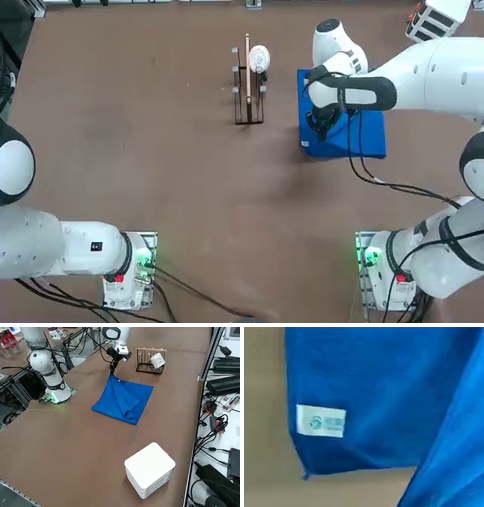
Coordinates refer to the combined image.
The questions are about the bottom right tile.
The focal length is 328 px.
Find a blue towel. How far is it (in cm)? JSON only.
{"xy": [477, 353], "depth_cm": 22.9}
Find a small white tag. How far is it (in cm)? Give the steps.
Position in the image: (322, 421)
Endpoints: (296, 419), (344, 424)
Span in pixels = sqrt((344 - 296)^2 + (424 - 419)^2) = 48 px
Actual span ≈ 3.4 cm
Distance = focal length * actual span / span in pixels = 328 * 3.4 / 48 = 23.2 cm
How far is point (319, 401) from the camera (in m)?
0.233
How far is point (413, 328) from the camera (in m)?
0.222
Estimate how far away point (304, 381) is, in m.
0.225
